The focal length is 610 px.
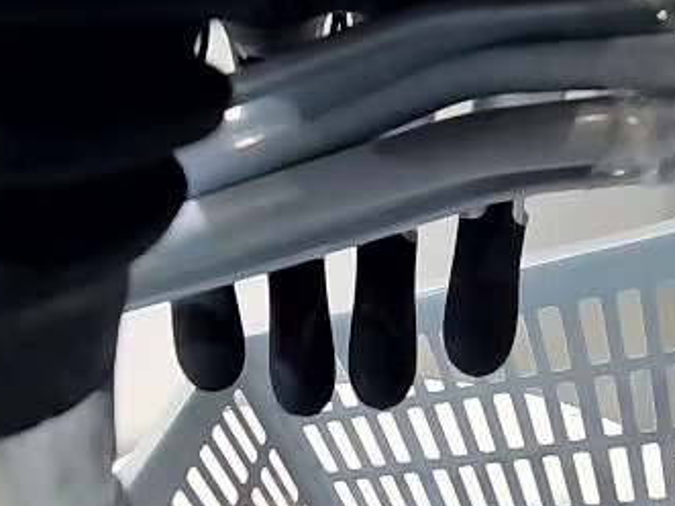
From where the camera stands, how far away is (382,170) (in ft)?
0.278

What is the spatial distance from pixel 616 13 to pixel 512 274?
6.5cm

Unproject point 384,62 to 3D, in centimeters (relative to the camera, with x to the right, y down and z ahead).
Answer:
(0.5, -2.3, 7.8)

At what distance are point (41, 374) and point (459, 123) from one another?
0.190ft

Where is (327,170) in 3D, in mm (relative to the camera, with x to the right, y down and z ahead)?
(-2, -11, 86)

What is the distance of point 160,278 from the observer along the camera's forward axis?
9.2 cm

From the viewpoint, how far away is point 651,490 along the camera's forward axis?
12.58 inches

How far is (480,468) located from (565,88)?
278 mm

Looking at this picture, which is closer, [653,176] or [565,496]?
[653,176]

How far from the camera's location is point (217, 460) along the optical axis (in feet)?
0.908

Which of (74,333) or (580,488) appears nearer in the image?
(74,333)

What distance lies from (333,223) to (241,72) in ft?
0.079

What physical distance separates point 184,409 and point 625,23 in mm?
236

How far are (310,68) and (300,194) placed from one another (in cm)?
1.7

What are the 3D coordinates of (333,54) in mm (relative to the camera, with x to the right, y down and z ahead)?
(-1, -25, 78)

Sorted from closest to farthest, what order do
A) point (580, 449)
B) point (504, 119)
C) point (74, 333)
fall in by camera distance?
point (74, 333)
point (504, 119)
point (580, 449)

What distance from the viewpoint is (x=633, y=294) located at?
0.270m

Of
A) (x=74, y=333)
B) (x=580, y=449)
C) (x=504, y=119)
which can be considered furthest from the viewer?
(x=580, y=449)

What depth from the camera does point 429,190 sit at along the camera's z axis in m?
0.085

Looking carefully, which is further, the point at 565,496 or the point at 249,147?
the point at 565,496

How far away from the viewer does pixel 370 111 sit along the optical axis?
8.2 centimetres

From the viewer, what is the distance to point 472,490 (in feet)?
1.120

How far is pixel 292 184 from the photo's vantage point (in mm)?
86
